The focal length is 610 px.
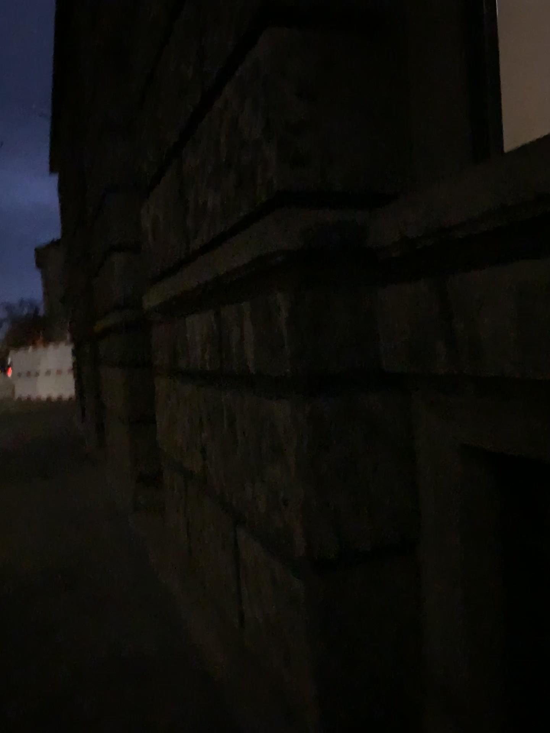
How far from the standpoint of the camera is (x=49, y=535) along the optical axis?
4.73 meters

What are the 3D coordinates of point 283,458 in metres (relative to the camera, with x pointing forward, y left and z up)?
(1.74, -0.03, -0.28)

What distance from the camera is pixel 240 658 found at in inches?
95.1

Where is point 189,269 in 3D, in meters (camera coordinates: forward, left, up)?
(2.51, 0.35, 0.37)

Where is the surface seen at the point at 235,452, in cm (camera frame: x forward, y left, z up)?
(216, 14, -33)

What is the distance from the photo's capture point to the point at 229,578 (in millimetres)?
2420

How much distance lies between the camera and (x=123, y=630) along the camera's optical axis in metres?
3.07

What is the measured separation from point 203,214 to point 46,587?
8.41 ft

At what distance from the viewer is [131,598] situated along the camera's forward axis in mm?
3465

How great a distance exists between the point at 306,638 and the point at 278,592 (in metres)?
0.17

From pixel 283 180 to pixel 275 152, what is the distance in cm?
8

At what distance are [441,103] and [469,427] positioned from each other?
3.09ft

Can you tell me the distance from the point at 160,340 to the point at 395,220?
2.17 metres

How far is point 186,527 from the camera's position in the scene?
3.09 m

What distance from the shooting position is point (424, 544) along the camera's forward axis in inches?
70.7

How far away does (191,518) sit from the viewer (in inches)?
116

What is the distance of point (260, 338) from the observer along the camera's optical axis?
1938 millimetres
